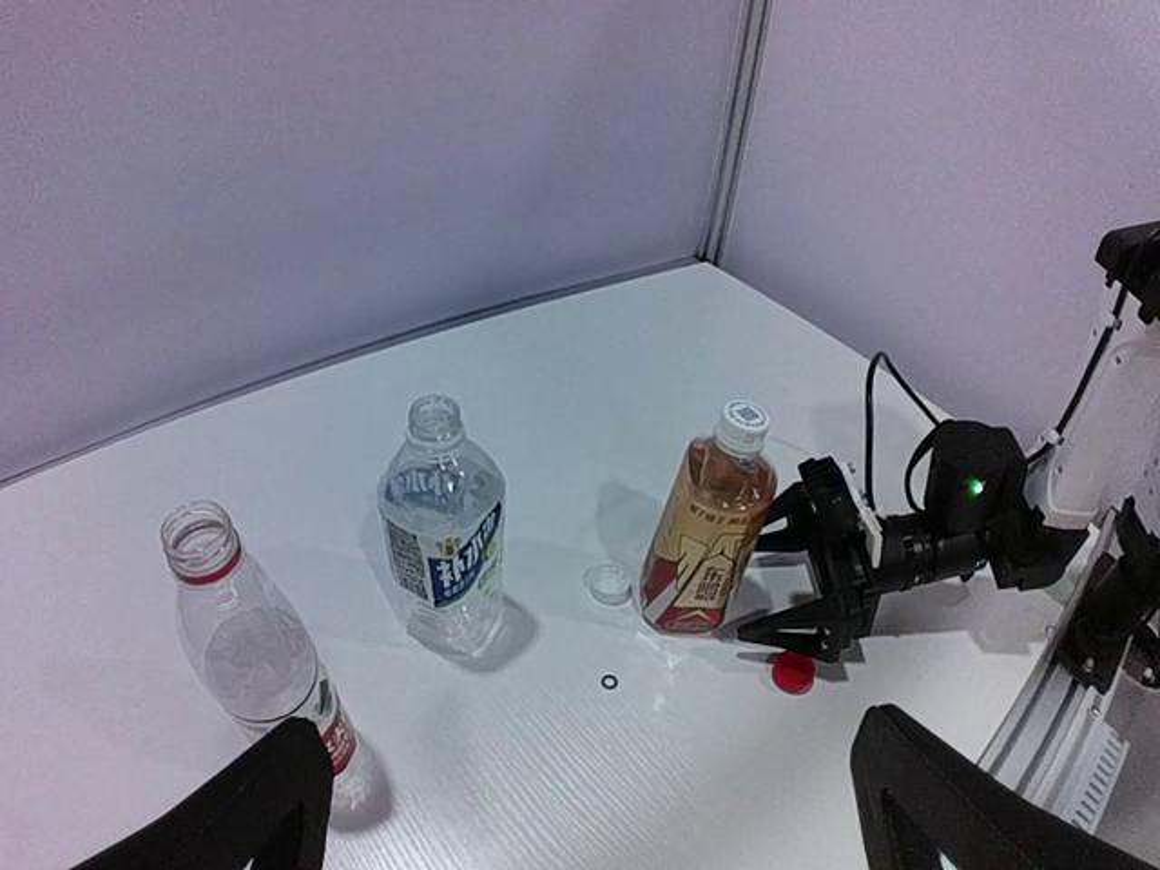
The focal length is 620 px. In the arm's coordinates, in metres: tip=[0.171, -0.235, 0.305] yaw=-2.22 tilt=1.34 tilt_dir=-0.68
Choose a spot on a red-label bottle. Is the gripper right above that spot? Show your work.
Red-label bottle: at (245, 635)
Where the gripper would land: below the image
Offset right in the image ≈ -0.121 m
Offset up in the image ≈ 0.082 m
Image right, in the arm's axes = (cos(yaw), sin(yaw)) = (cos(-2.22), sin(-2.22)) = (-0.605, -0.797)
Image up, in the arm's axes = (-sin(yaw), cos(yaw)) = (0.797, -0.605)
Move = offset right × image right + offset up × image up = -0.121 × (-0.605, -0.797) + 0.082 × (0.797, -0.605) = (0.139, 0.047) m
New position = tip + move = (0.171, -0.235) + (0.139, 0.047) = (0.310, -0.188) m
Length of the move = √(0.139² + 0.047²) = 0.147 m
Lined up (within 0.02 m)? 0.147 ≥ 0.02, so no
